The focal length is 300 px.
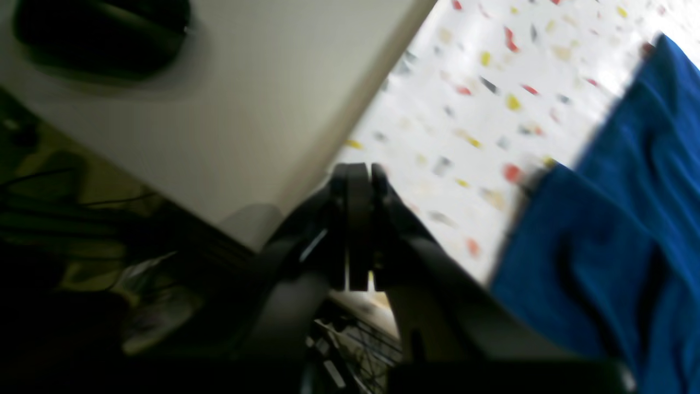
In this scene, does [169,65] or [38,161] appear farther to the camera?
[38,161]

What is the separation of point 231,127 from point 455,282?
169mm

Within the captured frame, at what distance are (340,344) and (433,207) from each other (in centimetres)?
80.0

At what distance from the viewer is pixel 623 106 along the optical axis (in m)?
0.222

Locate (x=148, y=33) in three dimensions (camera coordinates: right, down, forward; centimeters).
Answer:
(-12.2, -9.9, 17.3)

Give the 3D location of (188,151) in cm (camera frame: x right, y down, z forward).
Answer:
(-10.1, -3.0, 17.9)

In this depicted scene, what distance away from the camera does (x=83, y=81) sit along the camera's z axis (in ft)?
0.576

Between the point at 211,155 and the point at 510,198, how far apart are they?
0.195 m

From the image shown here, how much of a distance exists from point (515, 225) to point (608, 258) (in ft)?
0.216

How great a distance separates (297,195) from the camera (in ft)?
0.605

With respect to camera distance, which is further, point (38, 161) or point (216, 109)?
point (38, 161)

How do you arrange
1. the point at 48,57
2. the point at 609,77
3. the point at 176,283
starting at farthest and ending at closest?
the point at 176,283 > the point at 609,77 > the point at 48,57

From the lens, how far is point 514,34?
0.718 feet

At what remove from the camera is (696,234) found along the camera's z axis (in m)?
0.210

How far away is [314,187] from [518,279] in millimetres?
142

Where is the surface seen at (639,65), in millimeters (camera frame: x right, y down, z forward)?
(224, -106, 230)

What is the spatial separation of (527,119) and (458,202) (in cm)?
8.2

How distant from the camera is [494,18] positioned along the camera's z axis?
0.714 feet

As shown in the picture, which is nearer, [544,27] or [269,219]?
[269,219]

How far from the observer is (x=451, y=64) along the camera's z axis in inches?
8.06

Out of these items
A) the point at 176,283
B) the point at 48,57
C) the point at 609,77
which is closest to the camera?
the point at 48,57

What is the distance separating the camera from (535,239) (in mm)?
194

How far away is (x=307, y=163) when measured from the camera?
0.618 ft
